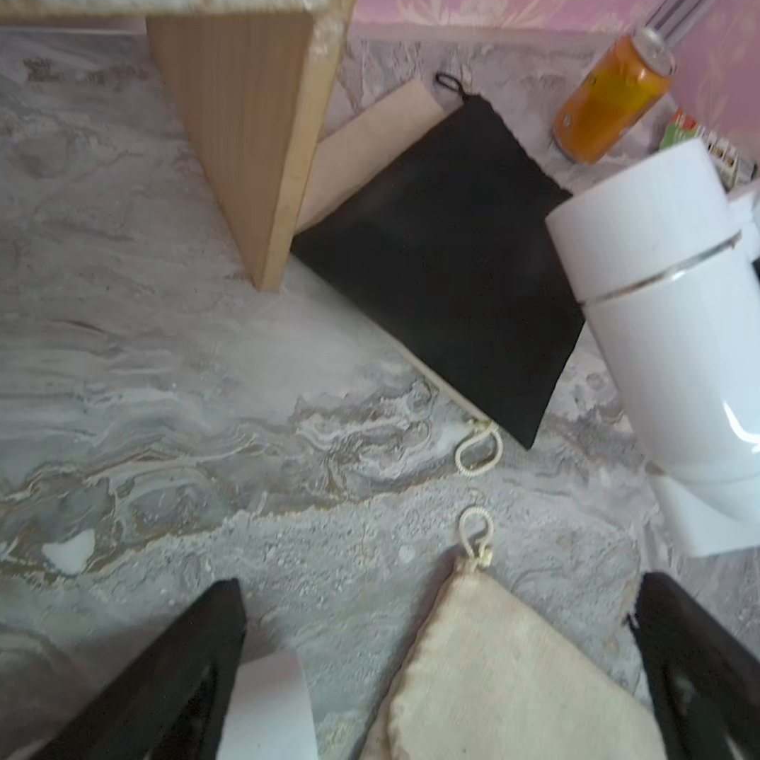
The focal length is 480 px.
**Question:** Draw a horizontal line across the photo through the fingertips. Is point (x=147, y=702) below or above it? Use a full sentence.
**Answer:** Point (x=147, y=702) appears below the fingertips in the photo.

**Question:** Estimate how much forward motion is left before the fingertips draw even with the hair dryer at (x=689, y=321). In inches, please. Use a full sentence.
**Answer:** Looking down the gripper's axis, the fingertips are behind the hair dryer at (x=689, y=321) by 3.9 inches.

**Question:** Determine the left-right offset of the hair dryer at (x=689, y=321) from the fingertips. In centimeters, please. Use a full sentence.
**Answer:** To be in line with the hair dryer at (x=689, y=321), the fingertips should slide 9.2 centimeters to the right.

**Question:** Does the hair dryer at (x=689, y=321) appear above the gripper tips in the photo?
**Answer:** Yes.

